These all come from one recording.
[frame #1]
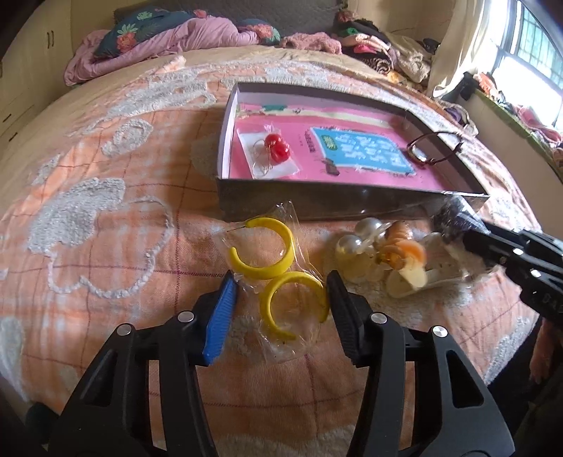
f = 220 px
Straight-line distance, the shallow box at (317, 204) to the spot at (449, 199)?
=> About 124 mm.
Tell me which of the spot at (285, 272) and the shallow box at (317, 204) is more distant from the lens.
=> The shallow box at (317, 204).
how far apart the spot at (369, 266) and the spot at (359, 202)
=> About 48 mm.
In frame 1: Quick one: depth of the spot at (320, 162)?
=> About 204 mm.
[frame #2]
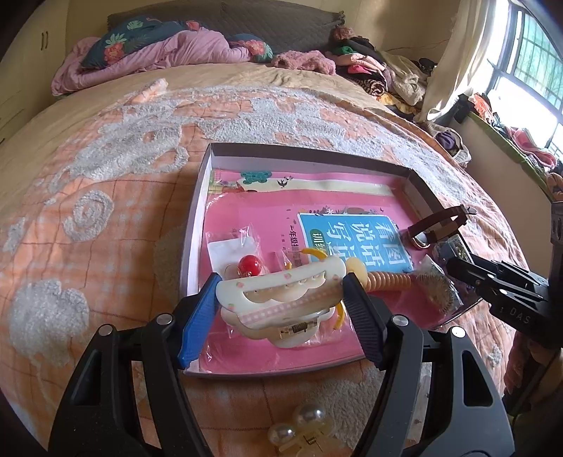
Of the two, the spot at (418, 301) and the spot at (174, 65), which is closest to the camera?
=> The spot at (418, 301).
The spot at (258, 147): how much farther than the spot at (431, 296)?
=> About 68 mm.
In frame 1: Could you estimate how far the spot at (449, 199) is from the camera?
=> About 149 mm.
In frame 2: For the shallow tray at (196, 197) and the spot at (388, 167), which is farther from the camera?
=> The spot at (388, 167).
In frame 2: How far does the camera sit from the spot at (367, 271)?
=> About 174 mm.
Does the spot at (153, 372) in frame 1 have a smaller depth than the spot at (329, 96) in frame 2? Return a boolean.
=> True
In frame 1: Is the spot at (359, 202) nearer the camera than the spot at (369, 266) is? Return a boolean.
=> False
